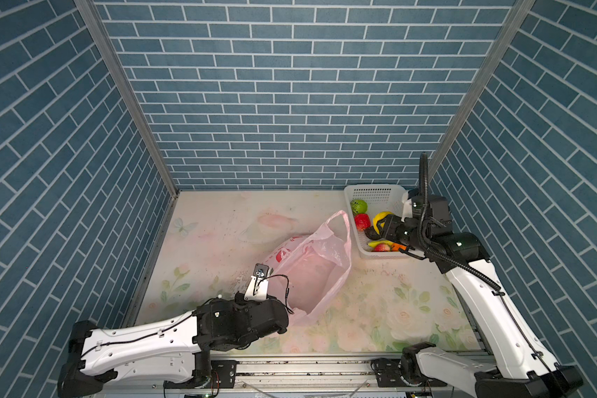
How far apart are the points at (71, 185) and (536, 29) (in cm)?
131.2
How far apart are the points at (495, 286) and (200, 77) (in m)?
0.977
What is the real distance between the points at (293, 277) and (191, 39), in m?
0.855
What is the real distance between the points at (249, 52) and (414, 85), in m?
0.571
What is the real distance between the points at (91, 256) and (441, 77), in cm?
125.3
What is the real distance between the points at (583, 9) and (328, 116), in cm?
66.5
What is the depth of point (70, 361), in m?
0.404
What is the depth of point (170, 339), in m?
0.444
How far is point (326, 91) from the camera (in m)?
0.913
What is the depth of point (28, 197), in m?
0.560
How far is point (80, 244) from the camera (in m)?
0.702
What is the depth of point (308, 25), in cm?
76.0
